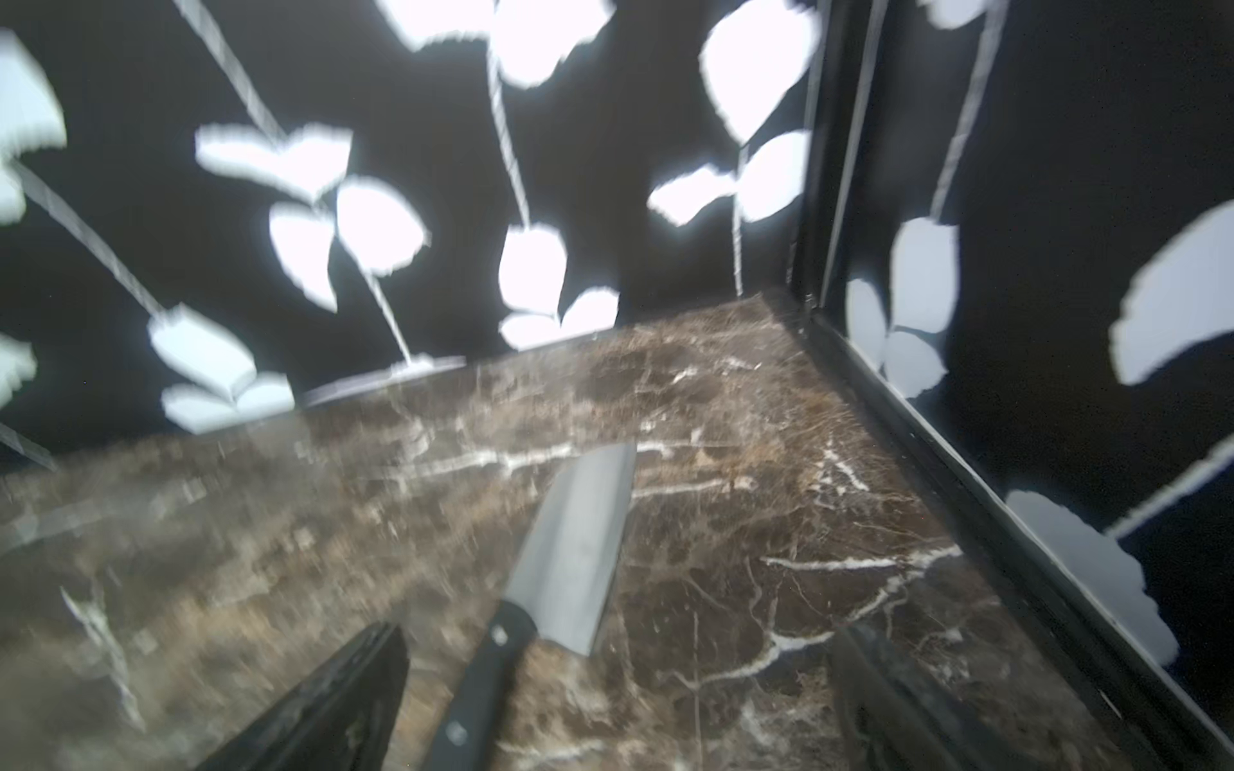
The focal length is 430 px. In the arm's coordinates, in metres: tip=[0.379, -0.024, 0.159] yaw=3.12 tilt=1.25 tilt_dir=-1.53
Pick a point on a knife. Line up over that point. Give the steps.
Knife: pixel (550, 606)
Going straight down, the gripper lands at: (664, 753)
Offset right in the picture ~ -0.061 m
Offset up in the picture ~ 0.064 m
Picture right, in the arm's axes = (cos(yaw), sin(yaw)) = (cos(3.12), sin(3.12)) = (-1.000, 0.022)
Picture up, in the arm's axes = (-sin(yaw), cos(yaw)) = (-0.022, -1.000)
Move = offset right * picture right + offset up * picture up = -0.061 * (-1.000, 0.022) + 0.064 * (-0.022, -1.000) = (0.060, -0.065) m
Target = tip + move = (0.379, -0.024) + (0.060, -0.065) = (0.439, -0.089) m
Length of the move = sqrt(0.060**2 + (-0.065)**2) = 0.088 m
Lined up before moving (within 0.02 m)? 0.088 >= 0.02, so no
